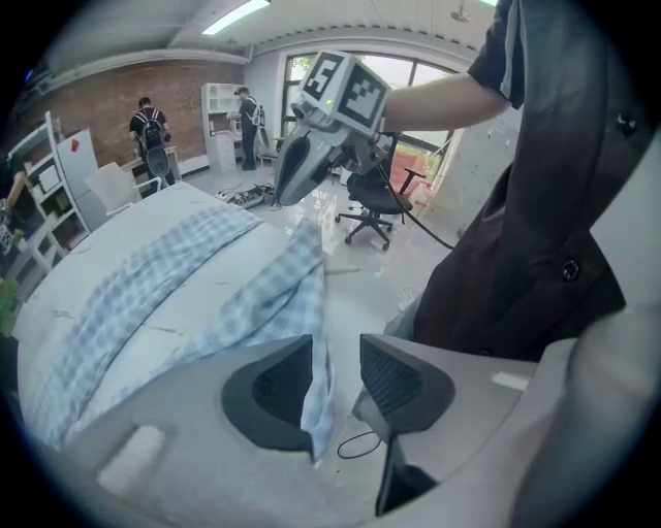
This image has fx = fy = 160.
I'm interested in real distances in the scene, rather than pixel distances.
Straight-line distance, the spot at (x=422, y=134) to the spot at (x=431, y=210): 4.7 ft.
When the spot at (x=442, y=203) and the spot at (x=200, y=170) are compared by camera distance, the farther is the spot at (x=200, y=170).
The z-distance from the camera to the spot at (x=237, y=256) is 0.7 ft.
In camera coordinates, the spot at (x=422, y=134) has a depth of 6.9 ft.
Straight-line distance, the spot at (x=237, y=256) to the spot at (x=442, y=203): 9.0 ft.
